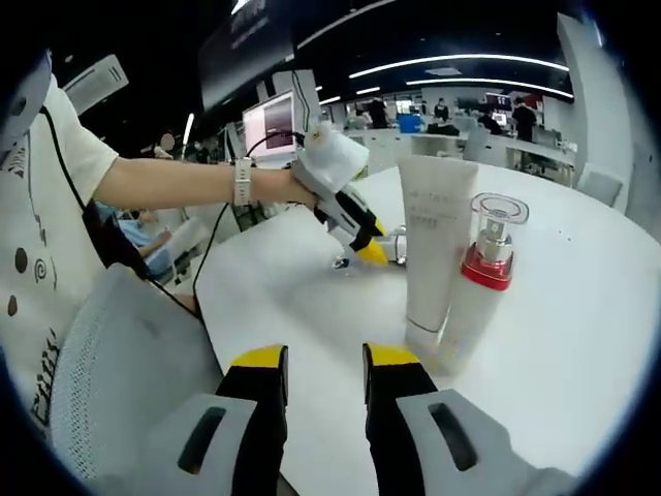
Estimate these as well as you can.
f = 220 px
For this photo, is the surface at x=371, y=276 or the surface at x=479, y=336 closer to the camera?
the surface at x=479, y=336
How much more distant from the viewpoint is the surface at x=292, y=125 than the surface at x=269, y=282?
25.5 cm
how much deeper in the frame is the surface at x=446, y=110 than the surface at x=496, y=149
223.2 cm
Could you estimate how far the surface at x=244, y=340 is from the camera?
26.2 cm
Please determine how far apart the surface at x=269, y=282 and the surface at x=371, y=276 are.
17.2 cm
